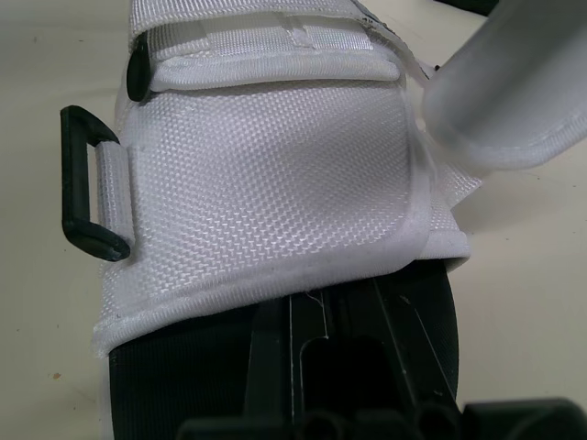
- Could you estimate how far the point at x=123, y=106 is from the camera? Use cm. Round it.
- About 11 cm.
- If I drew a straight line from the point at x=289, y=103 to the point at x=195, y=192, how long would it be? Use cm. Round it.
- About 3 cm.
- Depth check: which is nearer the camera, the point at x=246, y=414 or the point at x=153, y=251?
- The point at x=246, y=414.
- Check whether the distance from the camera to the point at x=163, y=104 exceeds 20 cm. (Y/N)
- N.
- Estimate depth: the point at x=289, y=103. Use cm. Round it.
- About 9 cm.
